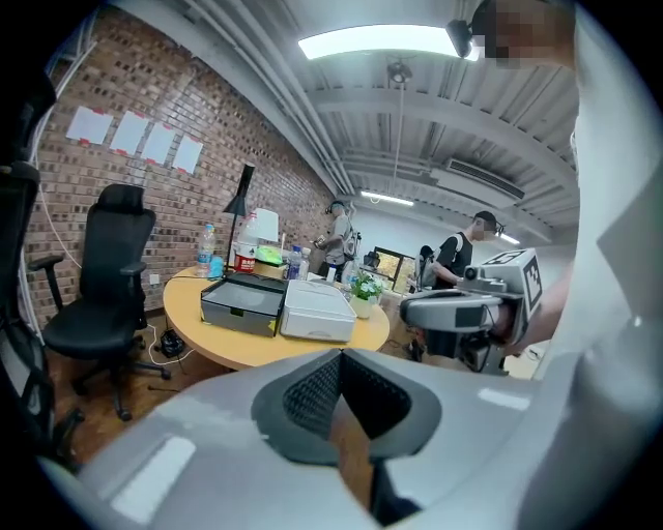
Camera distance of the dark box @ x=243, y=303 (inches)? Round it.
14 in
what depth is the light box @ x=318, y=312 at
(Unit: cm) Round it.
38 cm
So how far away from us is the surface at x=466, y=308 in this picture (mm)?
105 mm
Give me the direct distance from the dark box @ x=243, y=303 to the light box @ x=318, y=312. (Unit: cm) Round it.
19 cm
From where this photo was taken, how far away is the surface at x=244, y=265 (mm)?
611 mm
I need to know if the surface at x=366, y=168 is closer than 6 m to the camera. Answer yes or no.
yes
